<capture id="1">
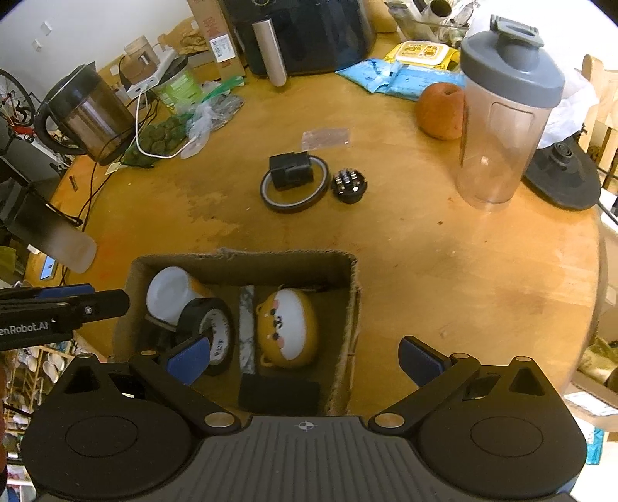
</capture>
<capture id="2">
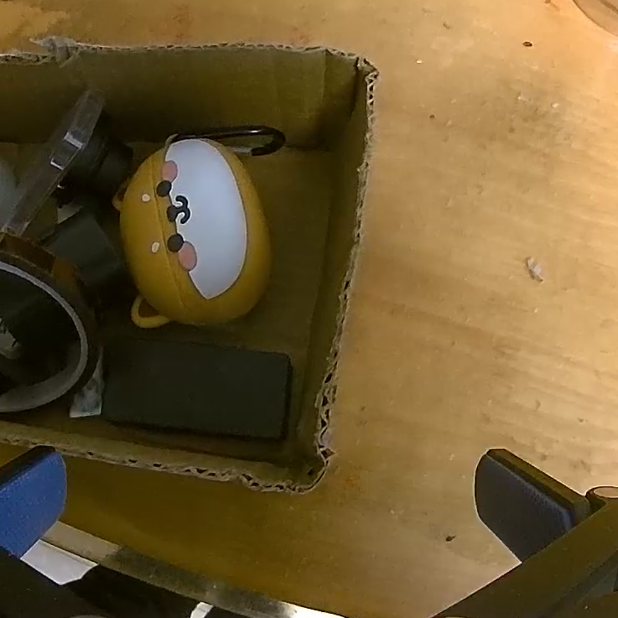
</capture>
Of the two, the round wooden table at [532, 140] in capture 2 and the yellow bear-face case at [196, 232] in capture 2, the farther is the round wooden table.
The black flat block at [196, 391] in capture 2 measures 3.3 centimetres across.
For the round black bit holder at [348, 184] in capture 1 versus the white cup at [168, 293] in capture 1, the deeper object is the round black bit holder.
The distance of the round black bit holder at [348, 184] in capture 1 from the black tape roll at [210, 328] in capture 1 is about 20.9 centimetres.
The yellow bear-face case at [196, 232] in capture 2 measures 5.2 centimetres across.
